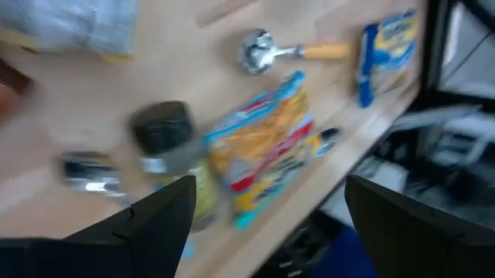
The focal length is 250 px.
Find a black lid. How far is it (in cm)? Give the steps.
Pixel: (162, 128)
Edge pixels: (135, 137), (189, 116)
Apparent size = √((189 - 135)² + (137 - 116)²) = 58 px
Physical size ≈ 3.8 cm
Distance = focal length × physical size / apparent size = 250 × 3.8 / 58 = 16.4 cm
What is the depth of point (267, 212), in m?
0.333
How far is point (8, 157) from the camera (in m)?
0.150
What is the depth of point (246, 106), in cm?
24.8
